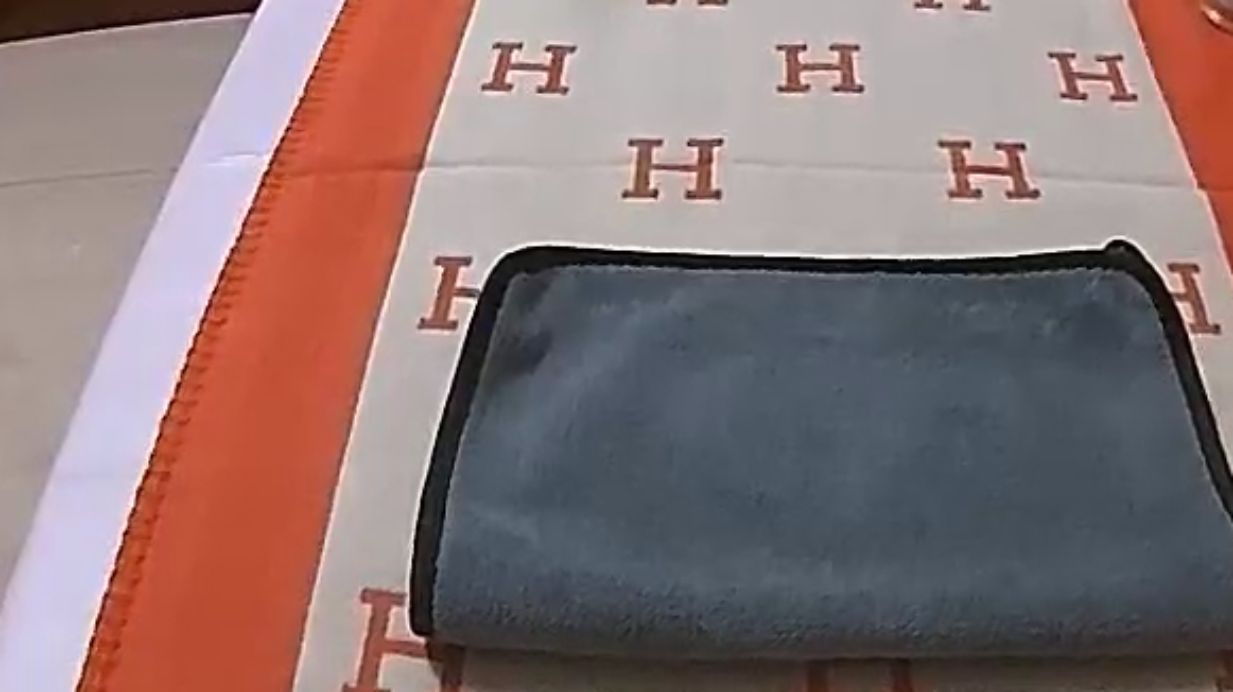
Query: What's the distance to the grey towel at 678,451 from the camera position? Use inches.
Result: Around 18.6 in.
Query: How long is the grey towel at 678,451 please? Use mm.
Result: I'd say 294 mm.
